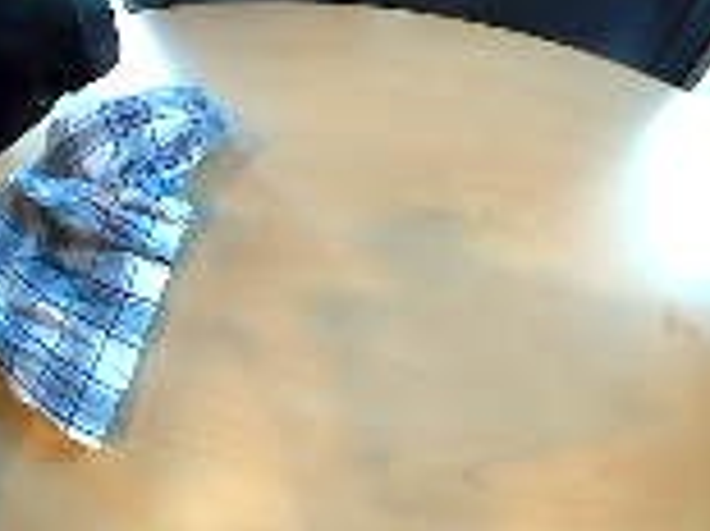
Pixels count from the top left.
What distance separates the point at (x=350, y=70) from the camera? Round it.
39 cm.
What distance separates the point at (x=355, y=528) from the camera? Round it.
17 cm.
What distance separates the point at (x=158, y=107) from the camera? Round it.
27 cm.
What distance separates the point at (x=277, y=450) from the camera? Round it.
19 cm.
What distance separates the point at (x=107, y=189) from the camera? Round it.
22 cm.
What distance separates the point at (x=281, y=519) from the camera? Round it.
17 cm.
What's the camera's distance to the point at (x=551, y=176)? Round it.
29 cm.
